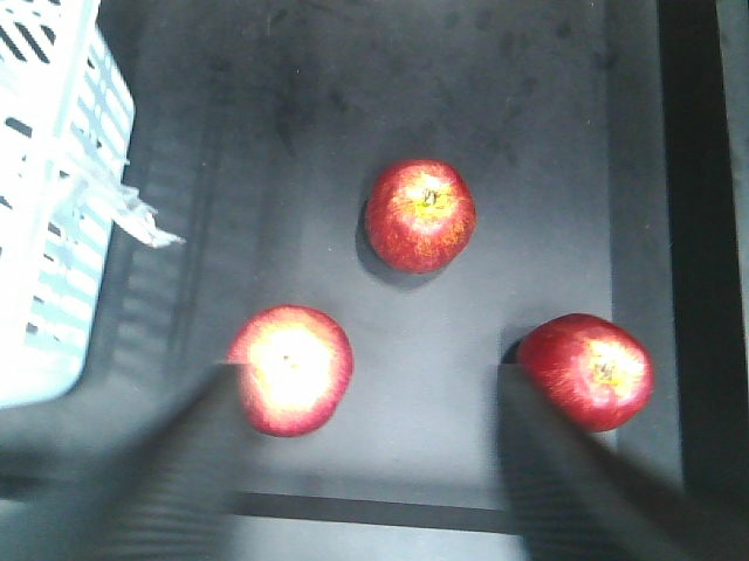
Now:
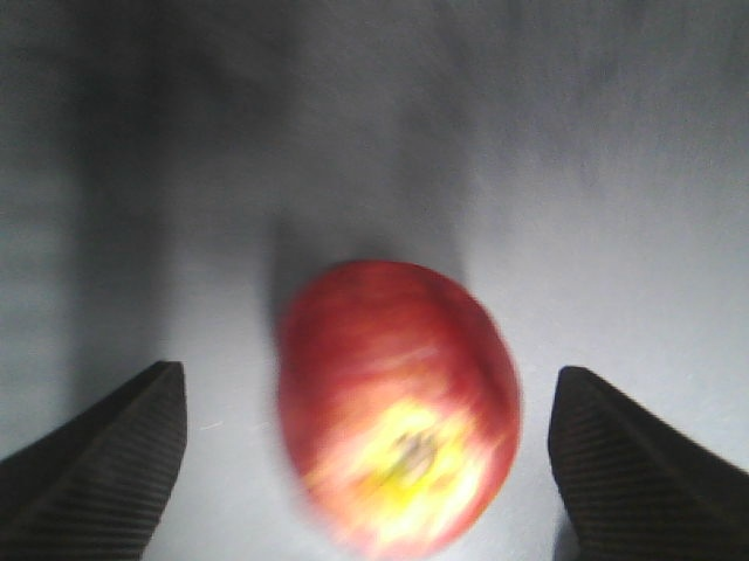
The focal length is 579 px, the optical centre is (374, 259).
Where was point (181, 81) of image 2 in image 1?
[327, 99]
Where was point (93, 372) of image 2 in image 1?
[272, 217]
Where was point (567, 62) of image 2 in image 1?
[497, 105]
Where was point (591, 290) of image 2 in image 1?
[512, 205]
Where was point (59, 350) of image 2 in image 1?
[258, 205]
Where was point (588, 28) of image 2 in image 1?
[506, 93]
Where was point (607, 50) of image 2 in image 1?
[516, 102]
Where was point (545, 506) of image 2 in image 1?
[491, 312]
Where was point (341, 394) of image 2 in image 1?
[397, 175]
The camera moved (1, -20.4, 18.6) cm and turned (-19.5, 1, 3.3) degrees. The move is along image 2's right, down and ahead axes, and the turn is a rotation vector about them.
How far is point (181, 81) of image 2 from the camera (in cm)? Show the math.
In image 1: (327, 99)
Lens distortion: small
Corrected for the turn = (327, 99) rotated by (19.5, -1, -3.3) degrees = (290, -142)
Shift in y = -142 - 81 = -223 px
Pixels from centre = -142 - 259 = -401 px
Depth = (focal length × move down - pixels from centre × move ahead) / shift = (579 × (-20.4) - (-401) × 18.6) / (-223) = (-11811.6 - (-7458.6)) / (-223) = -4353 / (-223) = 19.5 cm
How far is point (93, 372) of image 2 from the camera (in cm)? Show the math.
In image 1: (272, 217)
Lens distortion: small
Corrected for the turn = (272, 217) rotated by (19.5, -1, -3.3) degrees = (244, 12)
Shift in y = 12 - 372 = -360 px
Pixels from centre = 12 - 259 = -247 px
Depth = (focal length × move down - pixels from centre × move ahead) / shift = (579 × (-20.4) - (-247) × 18.6) / (-360) = (-11811.6 - (-4594.2)) / (-360) = -7217.4 / (-360) = 20.0 cm
